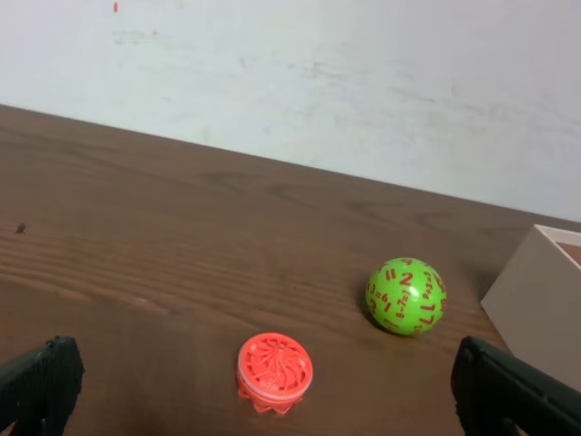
In reality, the green numbered ball is 6.4cm wide.
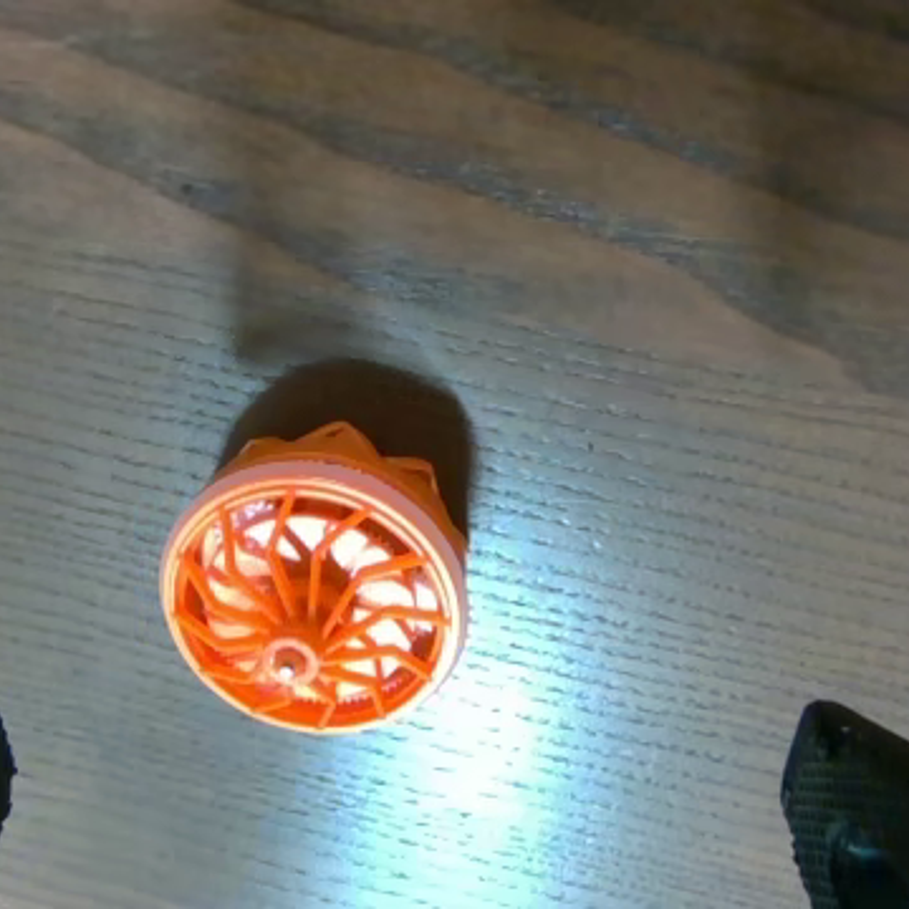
In reality, the orange toy is 4.9cm wide.
